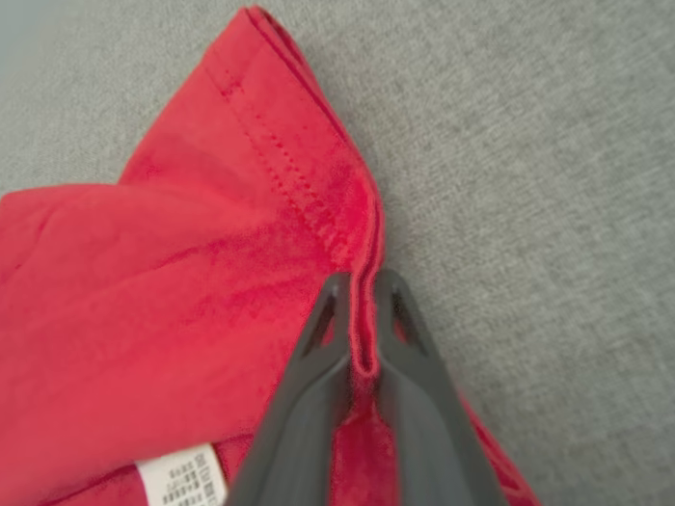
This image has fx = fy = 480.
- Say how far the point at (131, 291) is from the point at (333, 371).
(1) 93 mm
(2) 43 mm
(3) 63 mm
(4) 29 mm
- 3
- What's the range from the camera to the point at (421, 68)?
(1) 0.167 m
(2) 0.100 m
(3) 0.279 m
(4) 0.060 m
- 2
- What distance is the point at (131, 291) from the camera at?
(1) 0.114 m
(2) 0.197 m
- 1
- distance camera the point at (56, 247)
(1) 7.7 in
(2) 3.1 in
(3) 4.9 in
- 3
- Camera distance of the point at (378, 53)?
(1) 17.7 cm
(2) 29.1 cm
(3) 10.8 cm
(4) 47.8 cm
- 3
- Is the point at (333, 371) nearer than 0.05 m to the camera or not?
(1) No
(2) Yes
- 1
